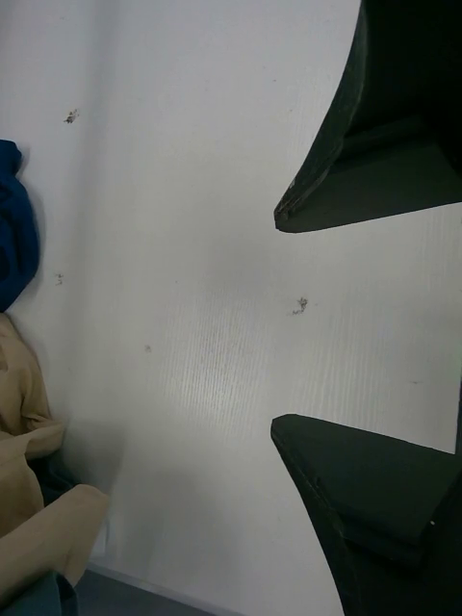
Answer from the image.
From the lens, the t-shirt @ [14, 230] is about 414 millimetres away.
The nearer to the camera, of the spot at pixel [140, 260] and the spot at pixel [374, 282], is the spot at pixel [374, 282].
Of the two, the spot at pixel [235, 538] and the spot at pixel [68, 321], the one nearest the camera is the spot at pixel [235, 538].
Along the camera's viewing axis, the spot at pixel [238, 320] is 365 millimetres out.
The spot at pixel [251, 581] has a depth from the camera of 336 millimetres.
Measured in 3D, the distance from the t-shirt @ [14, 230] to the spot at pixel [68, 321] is 120 millimetres.
